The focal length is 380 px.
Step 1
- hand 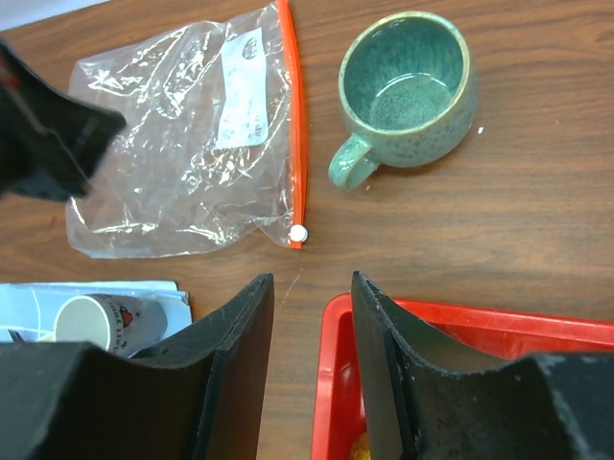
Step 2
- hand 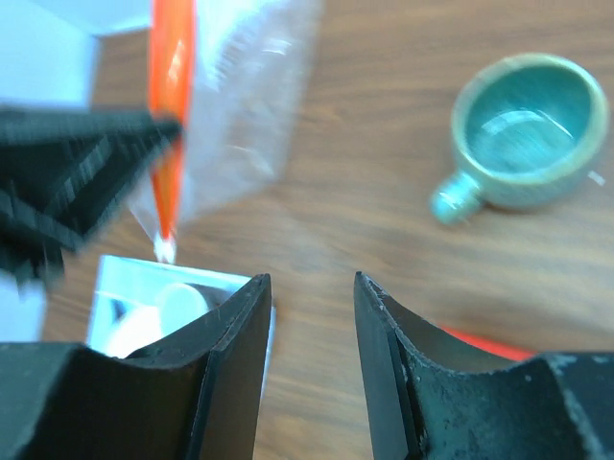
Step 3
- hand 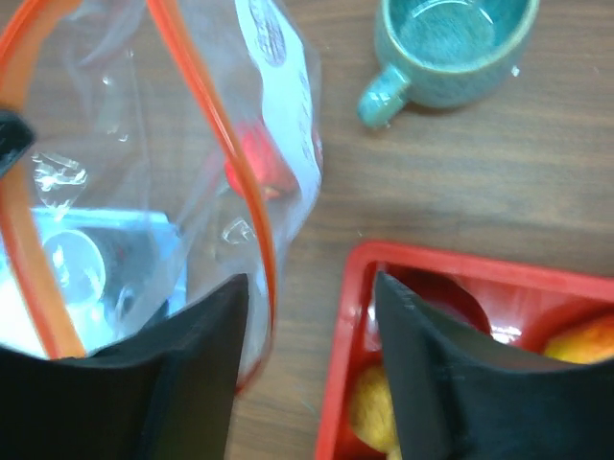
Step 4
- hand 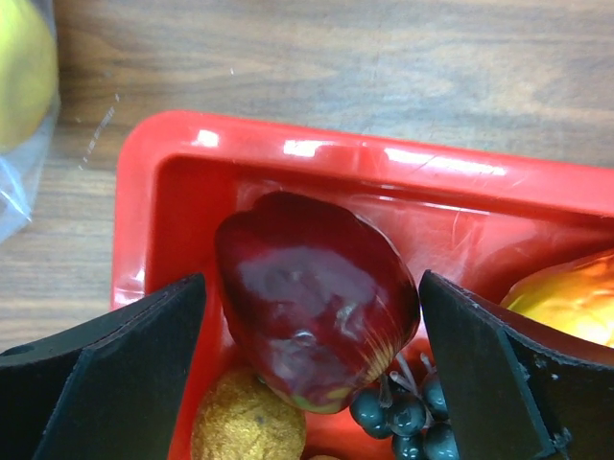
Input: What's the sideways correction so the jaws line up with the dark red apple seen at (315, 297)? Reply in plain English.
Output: Taken left-right from the claw, the dark red apple seen at (315, 297) is located 0.2 centimeters to the right.
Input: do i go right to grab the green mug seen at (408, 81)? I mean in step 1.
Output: yes
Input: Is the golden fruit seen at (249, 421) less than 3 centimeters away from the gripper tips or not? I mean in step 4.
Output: no
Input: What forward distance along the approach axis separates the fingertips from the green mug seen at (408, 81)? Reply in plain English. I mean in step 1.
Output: Along the gripper's pointing direction, the green mug seen at (408, 81) lies ahead of the fingertips by 24.1 centimeters.
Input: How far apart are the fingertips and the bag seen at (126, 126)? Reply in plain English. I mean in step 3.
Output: Measured from the fingertips, the bag seen at (126, 126) is 32.8 centimeters away.
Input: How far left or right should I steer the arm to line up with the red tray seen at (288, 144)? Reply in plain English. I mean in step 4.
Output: The arm's lateral step to align the jaws with the red tray seen at (288, 144) is 0.7 centimeters to the left.
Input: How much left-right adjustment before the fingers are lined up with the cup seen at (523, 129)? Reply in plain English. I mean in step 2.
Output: To be in line with the cup seen at (523, 129), the fingertips should slide 18.4 centimeters to the right.
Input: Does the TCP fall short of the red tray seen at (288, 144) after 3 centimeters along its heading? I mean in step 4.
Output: no
